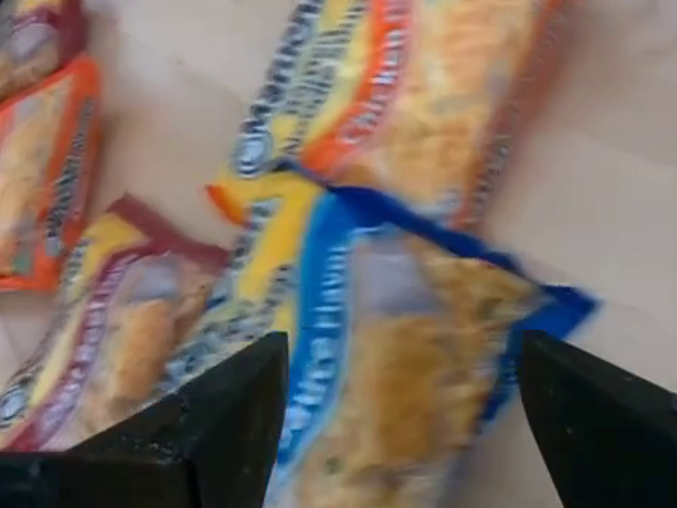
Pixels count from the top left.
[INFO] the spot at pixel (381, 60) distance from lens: 18.0cm
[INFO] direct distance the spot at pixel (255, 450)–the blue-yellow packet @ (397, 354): 5.3cm
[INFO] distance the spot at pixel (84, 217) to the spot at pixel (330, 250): 21.3cm
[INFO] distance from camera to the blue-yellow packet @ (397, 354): 12.5cm
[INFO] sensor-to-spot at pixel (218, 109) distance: 27.0cm
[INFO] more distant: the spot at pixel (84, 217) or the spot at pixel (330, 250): The spot at pixel (84, 217)
